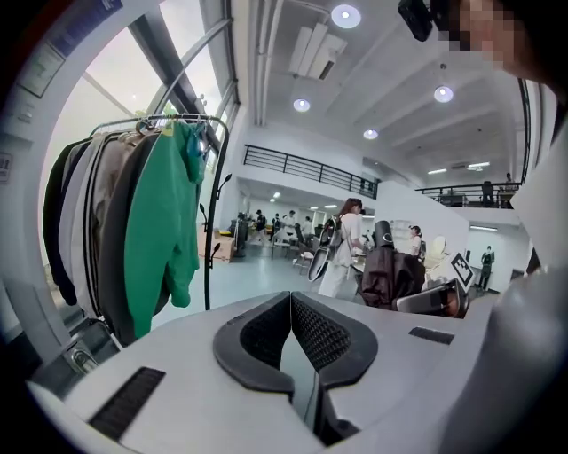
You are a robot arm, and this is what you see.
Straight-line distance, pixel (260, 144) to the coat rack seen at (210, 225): 5.12 meters.
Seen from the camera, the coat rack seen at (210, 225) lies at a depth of 0.48 meters.
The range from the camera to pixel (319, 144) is 4.78 meters.
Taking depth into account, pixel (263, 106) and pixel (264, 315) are 5.41 meters apart.
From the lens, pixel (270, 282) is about 2.24 meters away.
